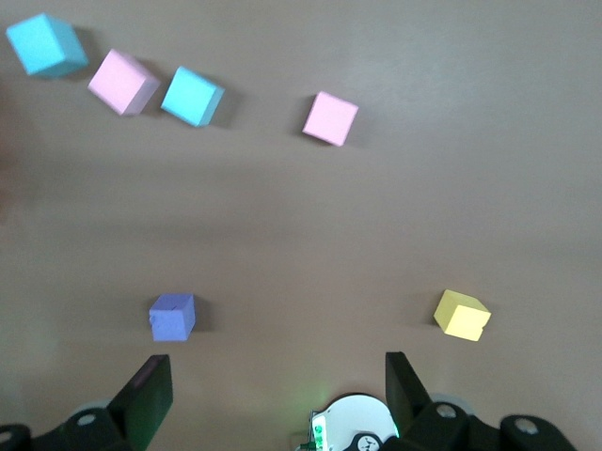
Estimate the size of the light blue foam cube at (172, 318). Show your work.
Actual size ≈ 8.4 cm
Endpoints: (172, 293), (172, 340)
Size in pixels = 340 - 293 = 47 px
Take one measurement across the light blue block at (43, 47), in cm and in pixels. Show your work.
Actual size ≈ 8.3 cm
Endpoints: (20, 59), (74, 33)
Size in pixels = sqrt((74 - 20)^2 + (59 - 33)^2) = 60 px
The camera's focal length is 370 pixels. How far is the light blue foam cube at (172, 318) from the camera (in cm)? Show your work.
Depth = focal length * actual size / size in pixels = 370 * 8.4 / 47 = 66.1 cm
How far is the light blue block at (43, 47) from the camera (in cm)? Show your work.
Depth = focal length * actual size / size in pixels = 370 * 8.3 / 60 = 51.2 cm
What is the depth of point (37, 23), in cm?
49.4
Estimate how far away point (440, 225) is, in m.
0.632
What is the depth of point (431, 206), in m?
0.623
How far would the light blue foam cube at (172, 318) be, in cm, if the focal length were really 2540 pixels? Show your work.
Depth = focal length * actual size / size in pixels = 2540 * 8.4 / 47 = 454.0 cm
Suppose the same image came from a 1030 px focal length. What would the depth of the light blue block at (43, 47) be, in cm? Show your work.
Depth = focal length * actual size / size in pixels = 1030 * 8.3 / 60 = 142.5 cm
